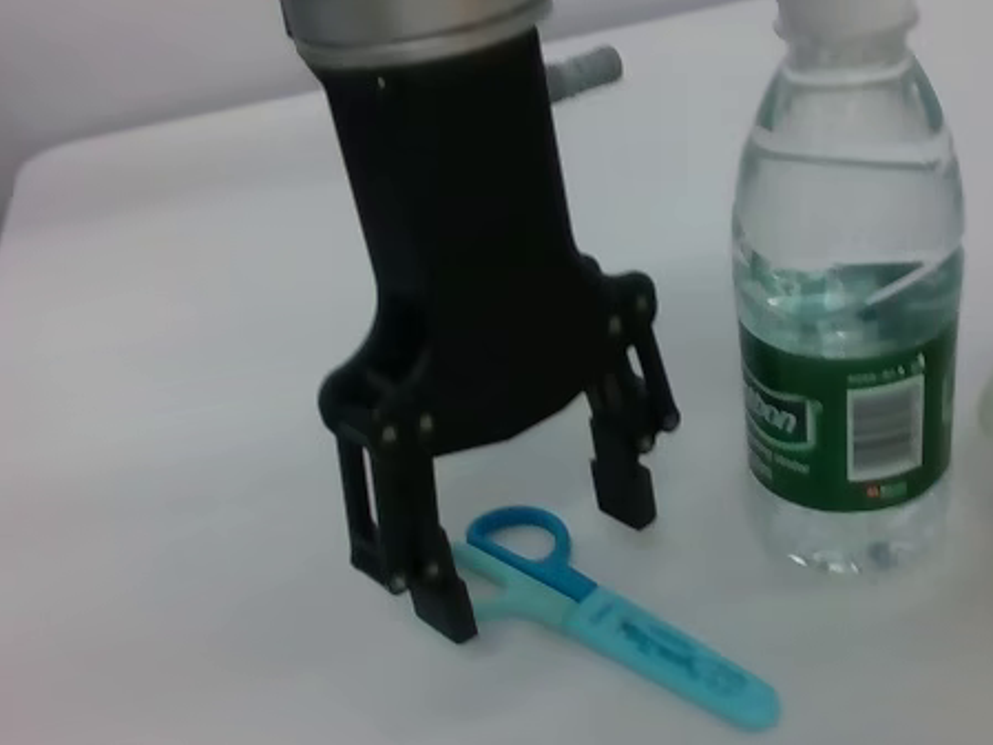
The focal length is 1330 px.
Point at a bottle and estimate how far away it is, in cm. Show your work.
Position in the image: (848, 217)
Edges: (735, 246), (960, 246)
Size in pixels = 960 - 735 = 225 px
Real size ~ 5.6 cm
Distance from the camera = focal length * real size / size in pixels = 1330 * 5.6 / 225 = 33.1 cm
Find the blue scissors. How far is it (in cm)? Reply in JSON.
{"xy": [542, 589], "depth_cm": 39.5}
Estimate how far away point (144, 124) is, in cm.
74.0
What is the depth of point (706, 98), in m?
0.677
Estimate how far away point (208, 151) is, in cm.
69.9
